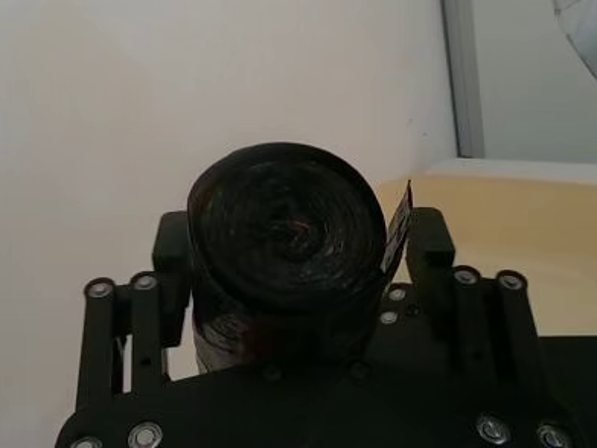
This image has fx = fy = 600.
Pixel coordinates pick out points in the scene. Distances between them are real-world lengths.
Length of the straight line joining pixel x=44, y=119 and pixel x=443, y=17? Answer: 550 millimeters
Give me the depth of pixel x=274, y=427. Answer: 121 millimeters
Work out how far pixel x=44, y=119 is from the camera's viewpoint. Answer: 257 millimeters
Could you estimate how far pixel x=189, y=87 is from the camera? Answer: 333 millimeters
how far away is pixel x=443, y=17 from the camera in this shot Answer: 687 millimeters
Pick the farther one: pixel x=201, y=130 or pixel x=436, y=404. Answer: Pixel x=201, y=130
